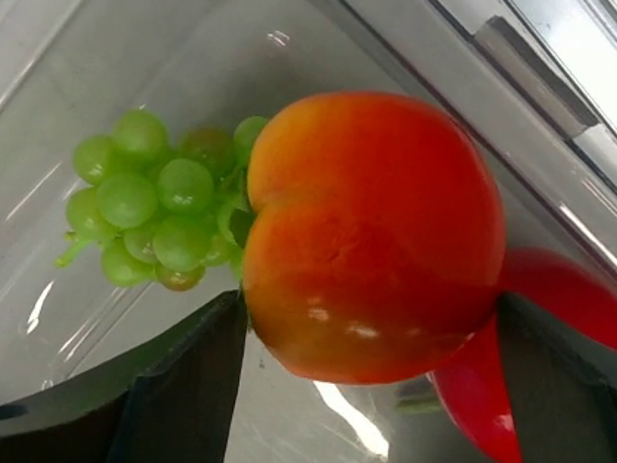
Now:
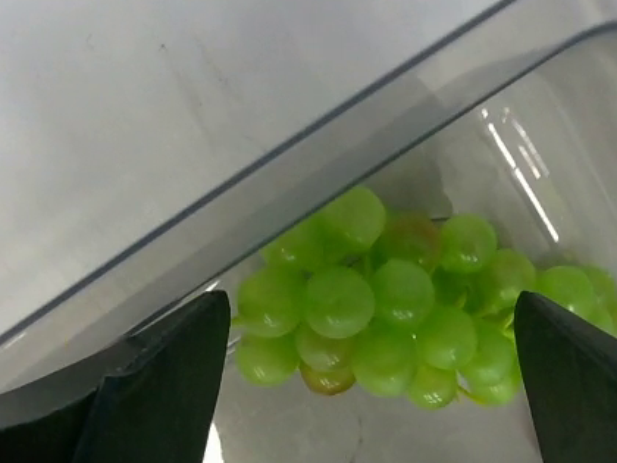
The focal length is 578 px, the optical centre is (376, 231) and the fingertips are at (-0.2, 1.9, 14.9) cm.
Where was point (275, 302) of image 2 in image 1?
[89, 208]
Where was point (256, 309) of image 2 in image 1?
[81, 217]
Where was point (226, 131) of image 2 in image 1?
[87, 100]
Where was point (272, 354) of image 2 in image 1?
[118, 257]
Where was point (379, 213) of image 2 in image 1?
[151, 126]
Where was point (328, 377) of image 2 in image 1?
[179, 272]
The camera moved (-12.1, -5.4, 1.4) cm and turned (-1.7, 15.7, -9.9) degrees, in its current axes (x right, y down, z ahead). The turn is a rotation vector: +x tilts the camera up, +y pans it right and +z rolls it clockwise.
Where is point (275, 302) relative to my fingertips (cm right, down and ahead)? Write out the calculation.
Match in image 1: (89, 208)
Lens distortion: small
Without the rotation = (89, 208) rotated by (1.7, -15.7, 9.9) degrees = (-134, 109)
Parallax in x = -134 − 275 = -409 px
Pixels from centre = -134 − 376 = -510 px
Depth = (focal length × move right − pixels from centre × move ahead) ÷ parallax = (578 × (-12.1) − (-510) × 1.4) ÷ (-409) = (-6993.8 − (-714)) ÷ (-409) = -6279.8 ÷ (-409) = 15.4 cm
Right of the camera = (x − centre x) × depth ÷ focal length = (275 − 376) × 15.4 ÷ 578 = -2.7 cm
Down from the camera = (y − centre y) × depth ÷ focal length = (302 − 231) × 15.4 ÷ 578 = 1.9 cm
Offset = (right, down, depth) − fingertips = (-2.7, 1.9, 15.4) − (-0.2, 1.9, 14.9) = (-2.5, 0.0, 0.5) cm
Would closing now pinch that exact spot? maybe
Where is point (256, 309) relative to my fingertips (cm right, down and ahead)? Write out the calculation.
Match in image 1: (81, 217)
Lens distortion: small
Without the rotation = (81, 217) rotated by (1.7, -15.7, 9.9) degrees = (-148, 118)
Parallax in x = -148 − 256 = -404 px
Pixels from centre = -148 − 376 = -524 px
Depth = (focal length × move right − pixels from centre × move ahead) ÷ parallax = (578 × (-12.1) − (-524) × 1.4) ÷ (-404) = (-6993.8 − (-733.6)) ÷ (-404) = -6260.2 ÷ (-404) = 15.5 cm
Right of the camera = (x − centre x) × depth ÷ focal length = (256 − 376) × 15.5 ÷ 578 = -3.2 cm
Down from the camera = (y − centre y) × depth ÷ focal length = (309 − 231) × 15.5 ÷ 578 = 2.1 cm
Offset = (right, down, depth) − fingertips = (-3.2, 2.1, 15.5) − (-0.2, 1.9, 14.9) = (-3.0, 0.2, 0.6) cm
Would closing now pinch that exact spot? maybe
